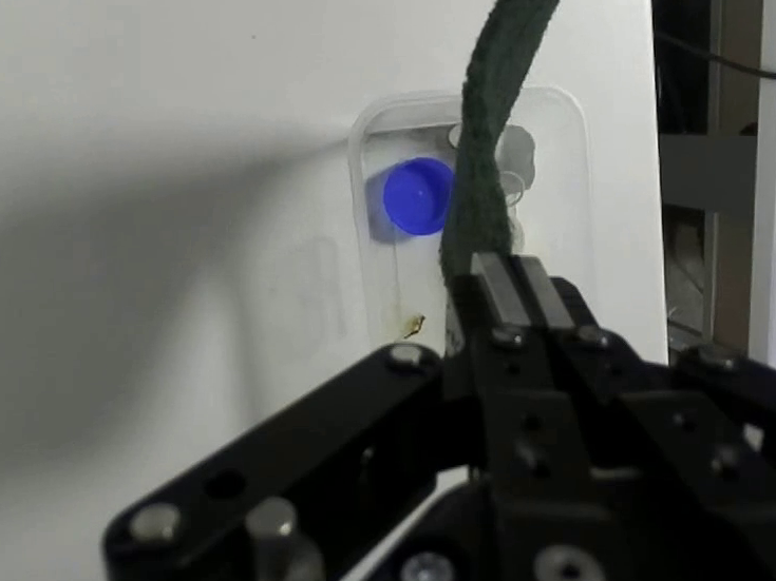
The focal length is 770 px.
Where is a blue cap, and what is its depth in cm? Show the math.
Pixel: (416, 193)
Edges: (410, 233), (423, 157)
Span in pixels = √((423 - 410)² + (233 - 157)²) = 77 px
Physical span ≈ 3.8 cm
Depth = focal length × physical span / span in pixels = 770 × 3.8 / 77 = 38.0 cm
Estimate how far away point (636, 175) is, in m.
0.418
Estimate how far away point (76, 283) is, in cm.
36.1
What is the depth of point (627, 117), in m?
0.411
